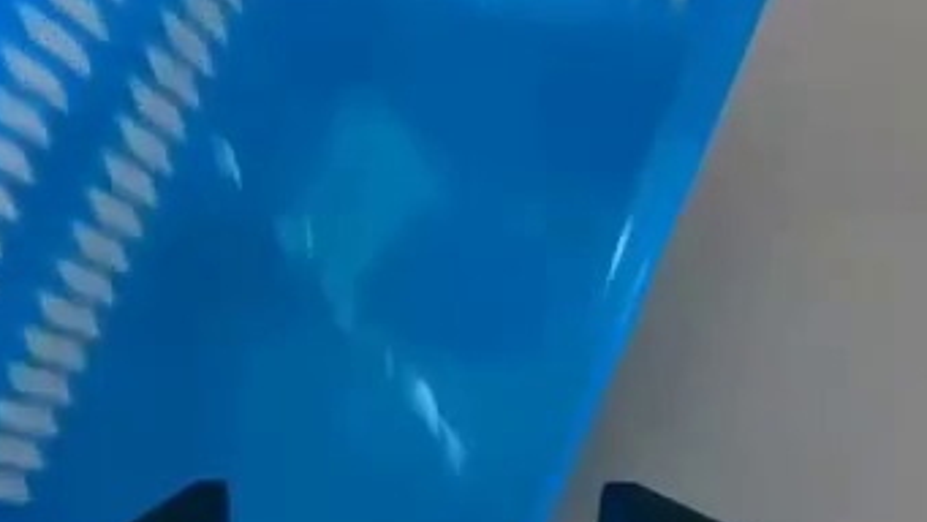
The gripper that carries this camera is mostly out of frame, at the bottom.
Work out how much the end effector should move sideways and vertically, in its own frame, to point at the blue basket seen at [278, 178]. Move 2.4 cm left and 2.7 cm up.
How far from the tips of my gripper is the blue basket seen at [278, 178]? Close to 11.4 cm.
